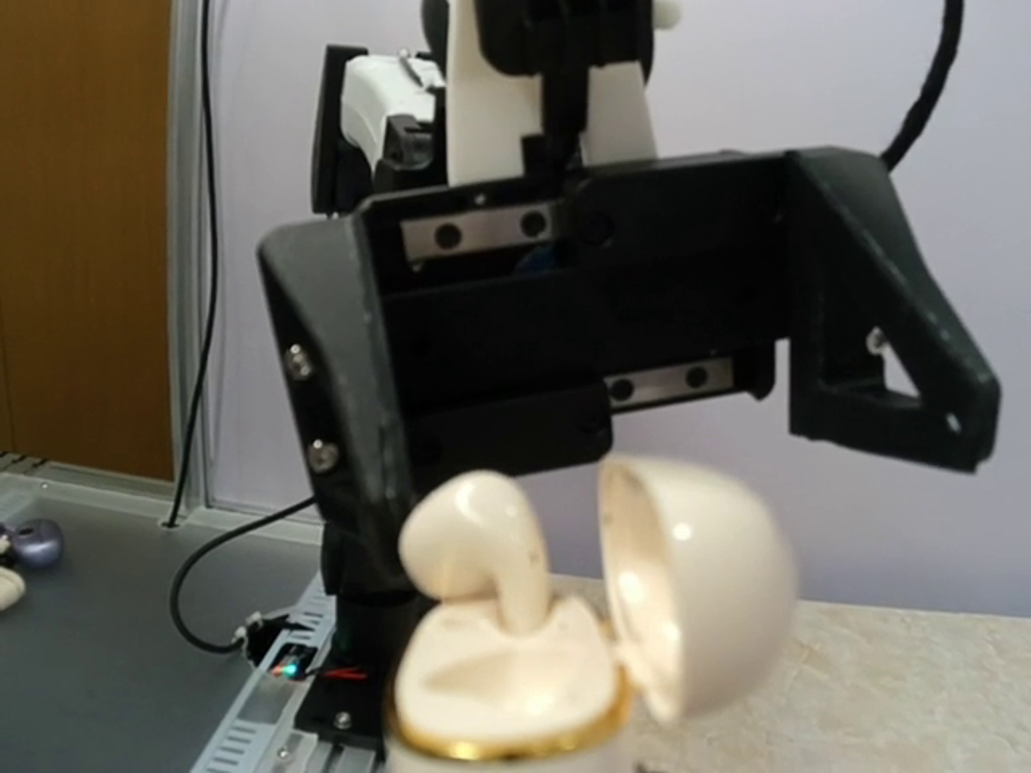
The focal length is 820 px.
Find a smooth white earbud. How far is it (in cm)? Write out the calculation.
Pixel: (471, 538)
Edge pixels: (415, 512), (549, 572)
Span in the image = √((549 - 415)² + (572 - 512)²) = 147 px
True span ≈ 1.9 cm
Distance from the camera = focal length × true span / span in the image = 820 × 1.9 / 147 = 10.6 cm
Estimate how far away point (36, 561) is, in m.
0.664
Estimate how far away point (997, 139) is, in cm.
65.5
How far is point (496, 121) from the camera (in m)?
0.189
